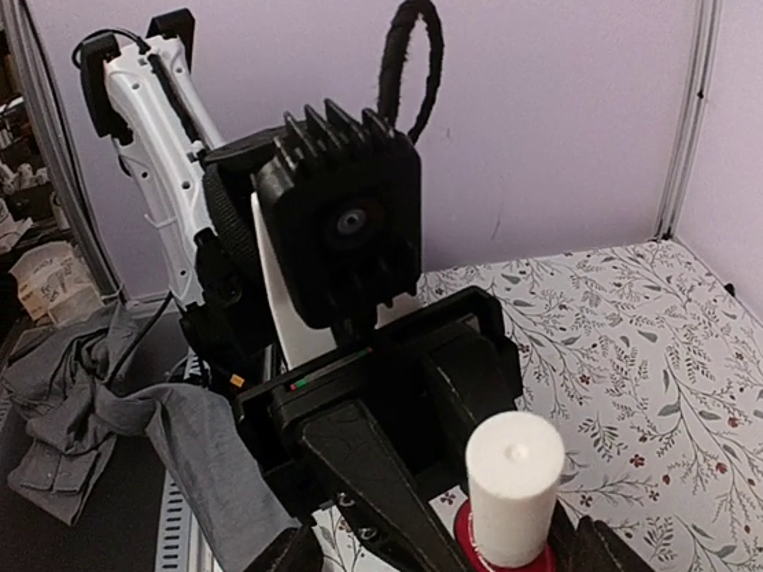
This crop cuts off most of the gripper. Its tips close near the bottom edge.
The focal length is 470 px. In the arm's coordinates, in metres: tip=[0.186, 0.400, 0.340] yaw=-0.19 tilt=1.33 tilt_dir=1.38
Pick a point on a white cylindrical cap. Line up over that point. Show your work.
White cylindrical cap: at (515, 449)
Spot straight below the gripper: (444, 566)
Error right in the image ≈ 0.012 m
Error up in the image ≈ 0.000 m
Image right, in the arm's axes = (cos(yaw), sin(yaw)) = (cos(-0.19), sin(-0.19)) = (0.982, -0.189)
Image up, in the arm's axes = (-sin(yaw), cos(yaw)) = (0.189, 0.982)
Move = error right × image right + error up × image up = 0.012 × (0.982, -0.189) + 0.000 × (0.189, 0.982) = (0.012, -0.002) m
Target = tip + move = (0.186, 0.400) + (0.012, -0.002) = (0.198, 0.398) m
Distance to move = √(0.012² + (-0.002)²) = 0.012 m
Lined up before moving (within 0.02 m)? 0.012 < 0.02, so yes
